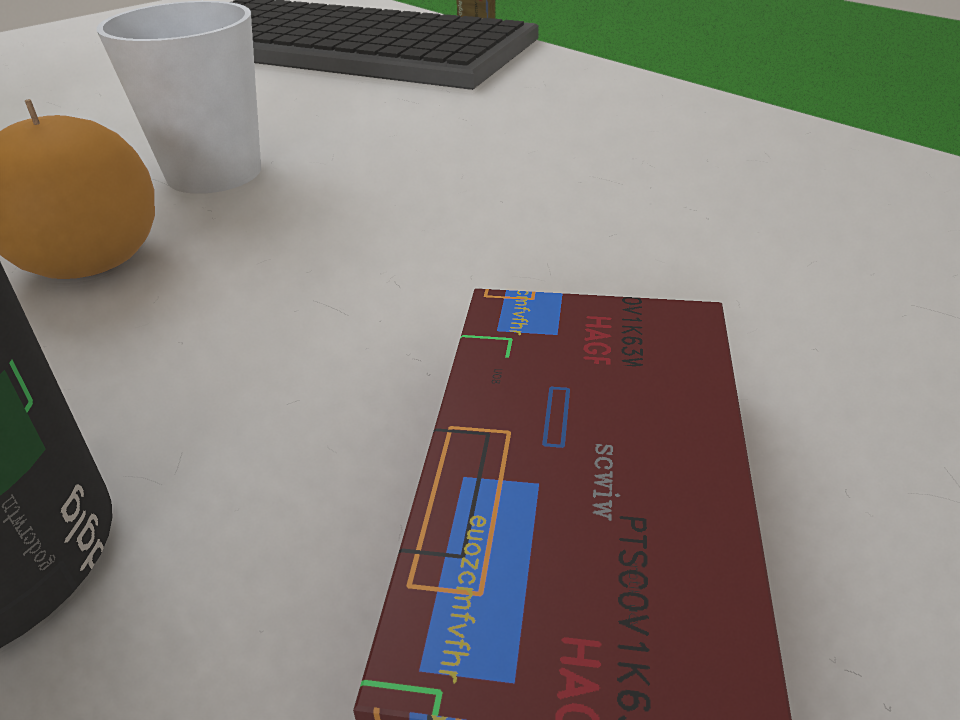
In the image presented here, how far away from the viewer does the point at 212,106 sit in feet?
1.327

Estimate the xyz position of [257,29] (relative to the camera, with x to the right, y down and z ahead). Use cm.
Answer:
(-18.3, -27.1, 63.8)

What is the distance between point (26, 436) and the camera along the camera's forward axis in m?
0.196

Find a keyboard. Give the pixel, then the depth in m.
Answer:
[385, 42], 0.598 m

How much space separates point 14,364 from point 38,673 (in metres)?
0.084

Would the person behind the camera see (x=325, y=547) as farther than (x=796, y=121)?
No

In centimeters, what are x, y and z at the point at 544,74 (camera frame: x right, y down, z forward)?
(4.8, -21.3, 58.0)

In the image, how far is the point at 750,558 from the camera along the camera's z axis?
18.6 cm

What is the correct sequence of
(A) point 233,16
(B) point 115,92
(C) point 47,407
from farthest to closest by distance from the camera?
(B) point 115,92, (A) point 233,16, (C) point 47,407

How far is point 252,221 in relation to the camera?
40.7 centimetres

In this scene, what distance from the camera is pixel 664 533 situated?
19.2 centimetres

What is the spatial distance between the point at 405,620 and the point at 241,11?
36.5 centimetres

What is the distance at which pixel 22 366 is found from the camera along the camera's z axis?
0.638 feet

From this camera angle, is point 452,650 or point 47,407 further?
point 47,407

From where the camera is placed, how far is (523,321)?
266 millimetres

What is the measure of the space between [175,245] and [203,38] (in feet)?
0.335

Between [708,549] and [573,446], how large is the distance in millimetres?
47

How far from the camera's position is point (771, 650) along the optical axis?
16.7 centimetres
